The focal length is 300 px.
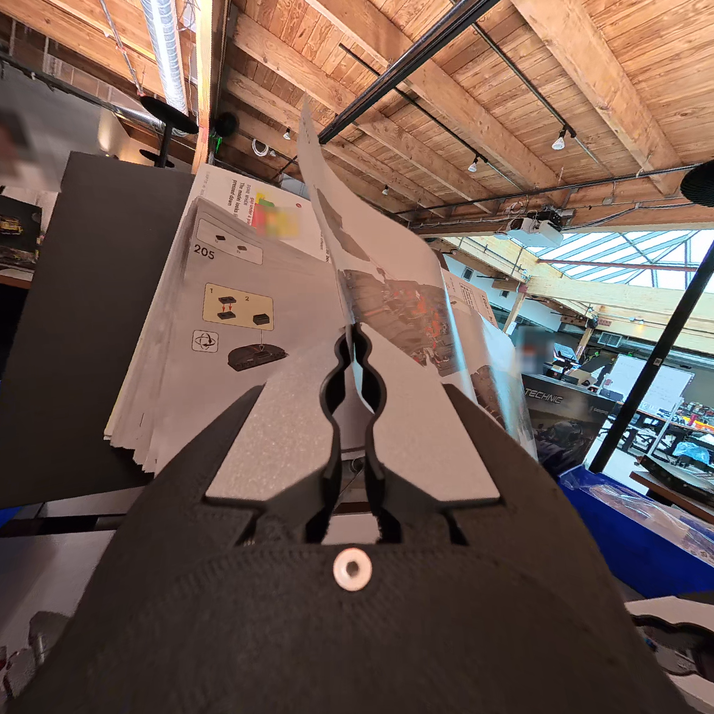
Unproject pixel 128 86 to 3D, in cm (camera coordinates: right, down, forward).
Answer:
(-347.7, -410.9, 460.8)

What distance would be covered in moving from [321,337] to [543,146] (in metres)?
4.980

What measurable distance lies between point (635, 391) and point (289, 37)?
465.8 cm

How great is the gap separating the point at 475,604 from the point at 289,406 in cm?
6.0

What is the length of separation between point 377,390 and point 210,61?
161.58 inches

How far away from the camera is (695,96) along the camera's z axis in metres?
2.582

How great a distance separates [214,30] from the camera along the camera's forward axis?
105.64 inches

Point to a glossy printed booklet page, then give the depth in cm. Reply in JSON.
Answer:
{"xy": [388, 270], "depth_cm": 17.4}

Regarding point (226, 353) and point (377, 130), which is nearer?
point (226, 353)

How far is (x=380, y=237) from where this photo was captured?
0.565ft

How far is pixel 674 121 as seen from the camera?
2.866 m

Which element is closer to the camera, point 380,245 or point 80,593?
point 380,245

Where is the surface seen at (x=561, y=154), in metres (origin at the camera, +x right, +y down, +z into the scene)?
(2.544, -2.520, 3.818)

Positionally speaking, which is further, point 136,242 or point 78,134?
point 78,134

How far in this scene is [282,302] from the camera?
0.258 metres

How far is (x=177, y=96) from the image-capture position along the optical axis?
3768mm

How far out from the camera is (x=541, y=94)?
3.019m

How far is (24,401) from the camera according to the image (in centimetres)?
16.9
